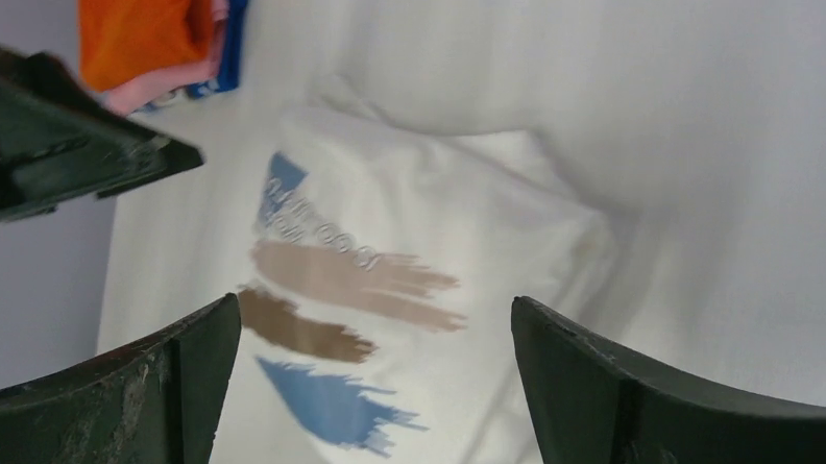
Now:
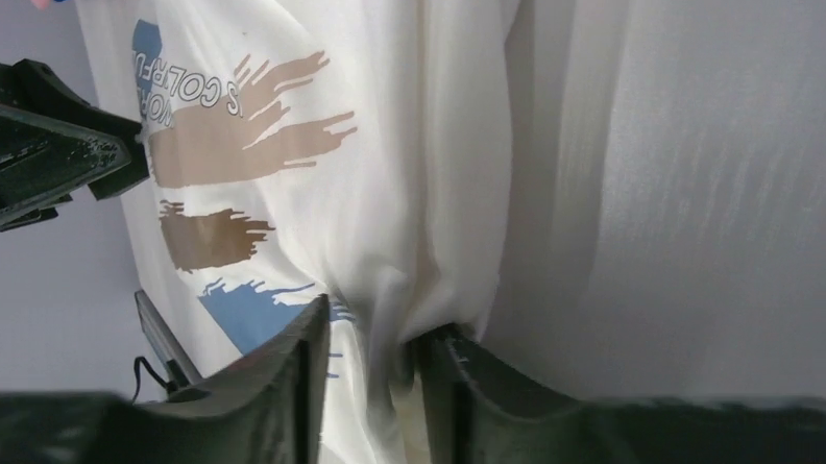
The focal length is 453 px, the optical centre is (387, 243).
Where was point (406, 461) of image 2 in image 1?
out of view
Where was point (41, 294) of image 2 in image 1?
out of view
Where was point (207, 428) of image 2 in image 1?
on the gripper
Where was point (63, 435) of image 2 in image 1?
on the gripper
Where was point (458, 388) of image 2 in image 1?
on the gripper
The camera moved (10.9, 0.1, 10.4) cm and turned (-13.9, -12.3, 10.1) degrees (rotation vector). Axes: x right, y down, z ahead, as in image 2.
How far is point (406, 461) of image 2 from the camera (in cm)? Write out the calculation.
Match in image 1: out of view, so can't triangulate
Depth ~ 14.1 cm
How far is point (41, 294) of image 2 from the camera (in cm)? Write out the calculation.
Match in image 1: out of view, so can't triangulate
Depth ~ 66.9 cm
